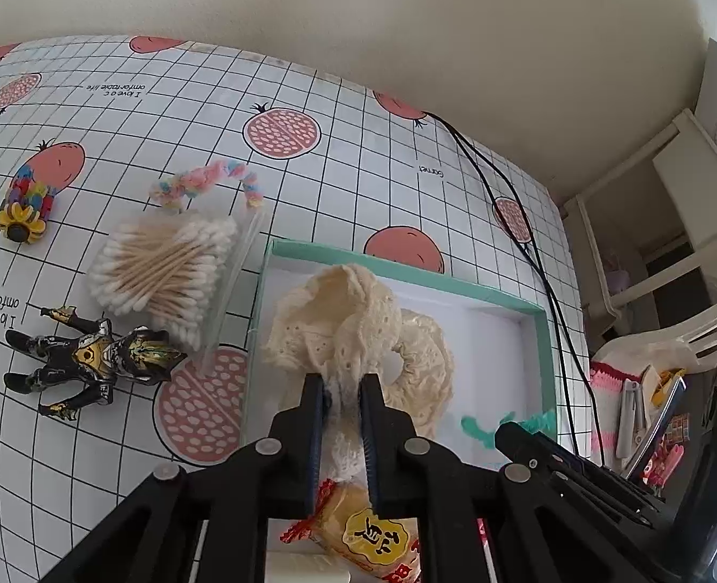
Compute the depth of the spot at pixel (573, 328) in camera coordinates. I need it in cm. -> Roughly 33.7 centimetres.
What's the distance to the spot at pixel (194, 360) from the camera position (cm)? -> Roughly 16.8 centimetres.
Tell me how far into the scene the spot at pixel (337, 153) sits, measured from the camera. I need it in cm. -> Roughly 27.9 centimetres.
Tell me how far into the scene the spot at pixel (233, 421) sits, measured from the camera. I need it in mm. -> Roughly 166 millimetres.
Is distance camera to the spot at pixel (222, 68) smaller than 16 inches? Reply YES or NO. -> YES.
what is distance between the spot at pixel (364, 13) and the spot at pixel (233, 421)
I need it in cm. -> Roughly 38.1 centimetres.
